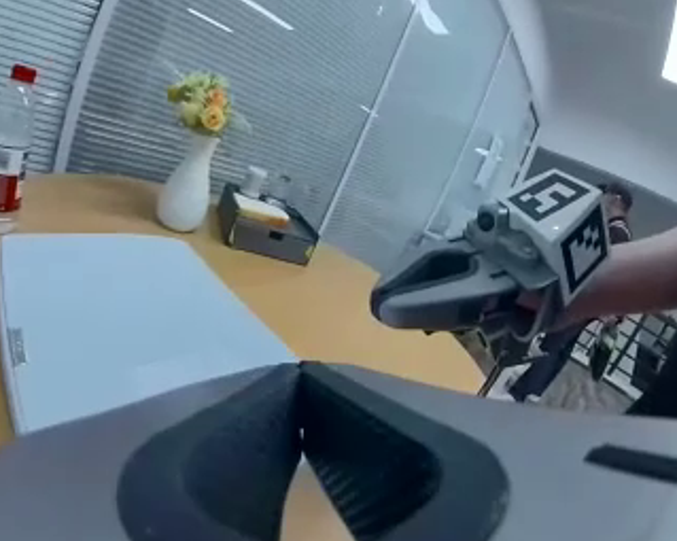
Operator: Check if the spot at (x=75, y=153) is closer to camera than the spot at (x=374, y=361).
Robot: No.
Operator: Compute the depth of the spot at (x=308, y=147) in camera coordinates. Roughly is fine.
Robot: The depth is 1182 mm.
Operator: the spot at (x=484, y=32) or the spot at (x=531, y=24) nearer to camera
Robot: The spot at (x=484, y=32) is nearer.
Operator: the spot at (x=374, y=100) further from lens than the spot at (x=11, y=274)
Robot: Yes.
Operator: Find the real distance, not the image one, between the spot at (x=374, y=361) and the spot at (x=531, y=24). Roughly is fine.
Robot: Roughly 3120 mm.
